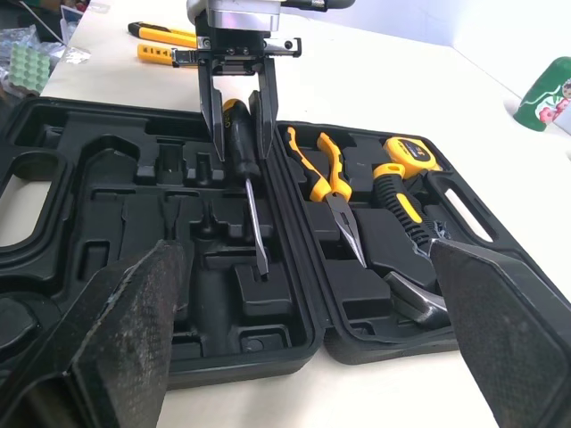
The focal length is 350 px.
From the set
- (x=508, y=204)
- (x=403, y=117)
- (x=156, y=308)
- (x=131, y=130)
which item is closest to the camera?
(x=156, y=308)

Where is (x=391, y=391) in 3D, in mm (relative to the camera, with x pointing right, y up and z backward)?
(59, -100, -194)

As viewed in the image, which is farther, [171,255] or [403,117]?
[403,117]

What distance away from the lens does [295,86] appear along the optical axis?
1.546 ft

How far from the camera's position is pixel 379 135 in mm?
366

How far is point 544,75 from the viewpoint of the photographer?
558 millimetres

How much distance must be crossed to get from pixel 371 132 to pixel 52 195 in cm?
28.6

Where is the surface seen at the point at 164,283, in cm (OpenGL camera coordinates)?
(-2.8, -1.6, -8.2)

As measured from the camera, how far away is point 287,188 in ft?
0.879

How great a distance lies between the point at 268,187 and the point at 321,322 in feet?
0.367

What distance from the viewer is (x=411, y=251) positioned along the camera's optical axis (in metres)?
0.250

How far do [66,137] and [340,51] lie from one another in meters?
0.510

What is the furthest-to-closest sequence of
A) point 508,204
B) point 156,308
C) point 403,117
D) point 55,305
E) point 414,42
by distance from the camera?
point 414,42 → point 403,117 → point 508,204 → point 55,305 → point 156,308

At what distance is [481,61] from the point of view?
0.768 m

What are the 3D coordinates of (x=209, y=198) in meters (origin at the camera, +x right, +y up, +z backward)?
(-0.057, 0.011, -0.260)

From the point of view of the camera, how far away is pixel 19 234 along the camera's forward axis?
208 millimetres

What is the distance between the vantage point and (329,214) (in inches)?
10.29

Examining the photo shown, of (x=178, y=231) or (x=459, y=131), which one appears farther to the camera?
(x=459, y=131)

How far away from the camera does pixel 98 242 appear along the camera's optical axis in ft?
0.705

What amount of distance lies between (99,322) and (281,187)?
21.5 cm

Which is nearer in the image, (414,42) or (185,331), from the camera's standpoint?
(185,331)

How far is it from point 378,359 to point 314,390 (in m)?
0.041

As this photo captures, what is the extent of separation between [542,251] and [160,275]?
14.49 inches
